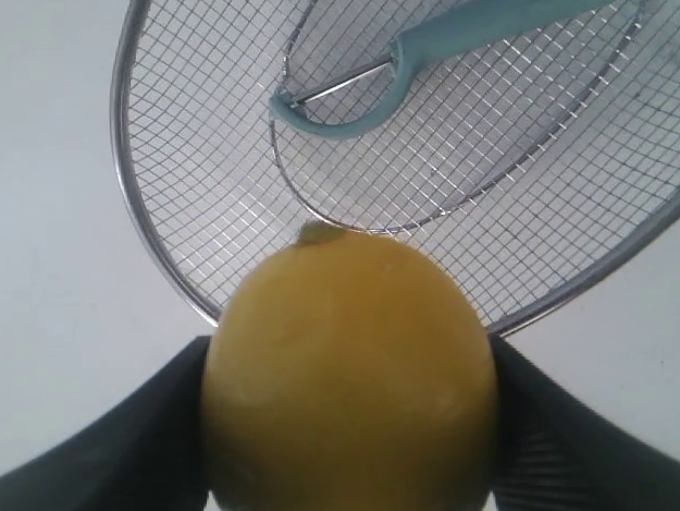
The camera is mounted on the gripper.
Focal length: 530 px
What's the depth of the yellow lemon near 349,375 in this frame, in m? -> Looks like 0.084m.
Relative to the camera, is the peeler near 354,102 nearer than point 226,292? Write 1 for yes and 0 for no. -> 1
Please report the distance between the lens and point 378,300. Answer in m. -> Depth: 0.089m.
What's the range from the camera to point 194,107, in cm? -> Point 194,107 sits about 27.8cm away.
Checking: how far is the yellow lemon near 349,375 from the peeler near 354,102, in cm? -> Roughly 19.5cm in a straight line.
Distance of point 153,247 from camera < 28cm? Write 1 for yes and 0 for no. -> 1
